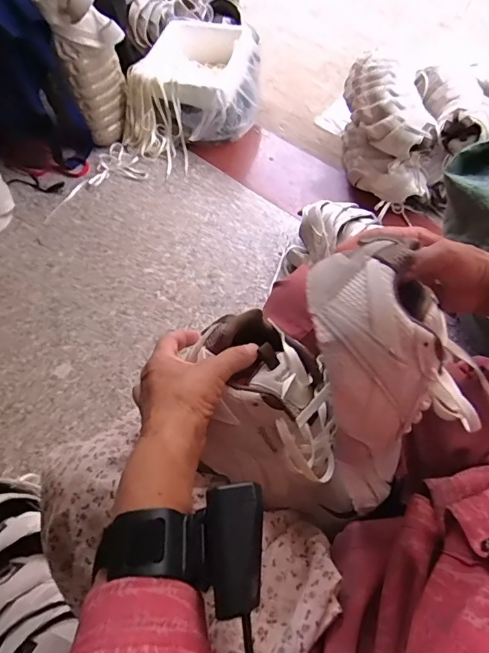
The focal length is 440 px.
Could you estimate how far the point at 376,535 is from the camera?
1.135 feet

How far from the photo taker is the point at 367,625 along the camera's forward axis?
0.989 ft

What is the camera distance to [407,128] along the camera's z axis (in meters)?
0.944

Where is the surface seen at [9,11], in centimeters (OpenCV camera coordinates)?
(-49.2, -68.3, 99.0)

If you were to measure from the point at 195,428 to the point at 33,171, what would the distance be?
1.206 meters

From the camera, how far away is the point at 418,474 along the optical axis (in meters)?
0.364

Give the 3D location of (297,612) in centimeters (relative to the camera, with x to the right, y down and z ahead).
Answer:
(4.2, 20.3, 32.0)

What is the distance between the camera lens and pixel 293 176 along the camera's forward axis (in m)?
1.191

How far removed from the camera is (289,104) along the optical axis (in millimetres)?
1467

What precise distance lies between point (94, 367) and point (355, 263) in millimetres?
751

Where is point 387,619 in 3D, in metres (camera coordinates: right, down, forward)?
(0.096, 0.191, 0.285)

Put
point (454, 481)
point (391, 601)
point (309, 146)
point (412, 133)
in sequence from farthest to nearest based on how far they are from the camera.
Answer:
point (309, 146)
point (412, 133)
point (454, 481)
point (391, 601)

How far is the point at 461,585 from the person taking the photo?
260 mm

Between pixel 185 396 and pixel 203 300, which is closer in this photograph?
pixel 185 396

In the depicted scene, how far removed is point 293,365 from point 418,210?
890 mm

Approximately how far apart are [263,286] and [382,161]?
0.450 metres

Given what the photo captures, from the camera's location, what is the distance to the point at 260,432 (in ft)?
1.209

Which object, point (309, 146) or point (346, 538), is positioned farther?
point (309, 146)

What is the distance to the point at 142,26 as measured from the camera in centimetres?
147.5

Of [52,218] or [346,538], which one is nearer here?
[346,538]

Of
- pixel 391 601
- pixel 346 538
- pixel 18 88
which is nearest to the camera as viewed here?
pixel 391 601

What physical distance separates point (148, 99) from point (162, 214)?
0.354 meters

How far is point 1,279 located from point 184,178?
0.511 meters
